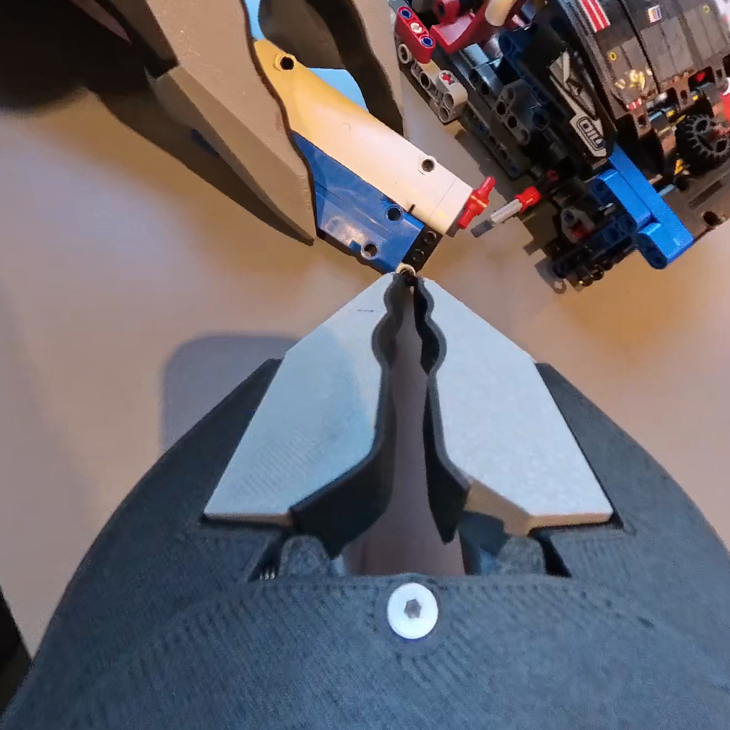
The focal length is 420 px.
### is the camera less than 25 centimetres away from the car @ [587, 38]
(yes/no)
Yes.

### Could you estimate how far the sub-assembly @ [370, 168] is from the camera? Answer in a sentence.
The camera is 15.0 centimetres from the sub-assembly @ [370, 168].

### Quick one: depth of the pale table @ [72, 254]? Answer in a sentence.
It's about 15.3 centimetres away.

